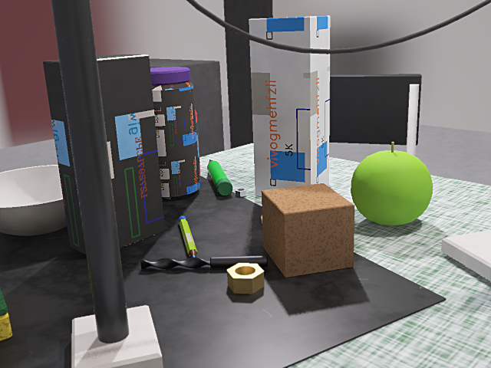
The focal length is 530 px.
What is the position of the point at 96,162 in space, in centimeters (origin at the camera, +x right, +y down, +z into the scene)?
(-8.3, -1.2, 29.8)

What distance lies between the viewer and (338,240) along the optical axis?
1.439 ft

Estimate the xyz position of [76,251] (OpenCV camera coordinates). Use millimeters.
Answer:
(-160, 64, 504)

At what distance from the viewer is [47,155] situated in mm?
4526

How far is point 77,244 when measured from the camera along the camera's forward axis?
19.74 inches

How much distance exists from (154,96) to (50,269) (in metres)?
0.227

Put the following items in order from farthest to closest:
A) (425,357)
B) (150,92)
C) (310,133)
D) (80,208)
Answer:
1. (310,133)
2. (150,92)
3. (425,357)
4. (80,208)

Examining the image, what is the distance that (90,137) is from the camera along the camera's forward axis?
0.961 ft

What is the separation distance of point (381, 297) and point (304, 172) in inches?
9.21

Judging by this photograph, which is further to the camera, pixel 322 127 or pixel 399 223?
pixel 322 127

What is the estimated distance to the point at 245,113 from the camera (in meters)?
3.965

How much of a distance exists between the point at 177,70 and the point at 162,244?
0.675 ft

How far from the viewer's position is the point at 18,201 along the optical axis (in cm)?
61.3

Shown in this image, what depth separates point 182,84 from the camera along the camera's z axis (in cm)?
60.8

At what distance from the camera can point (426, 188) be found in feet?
1.665

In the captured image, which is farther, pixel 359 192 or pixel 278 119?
pixel 278 119

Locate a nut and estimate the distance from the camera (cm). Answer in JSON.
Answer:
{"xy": [245, 278], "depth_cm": 41.0}

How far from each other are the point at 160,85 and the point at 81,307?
11.12 inches
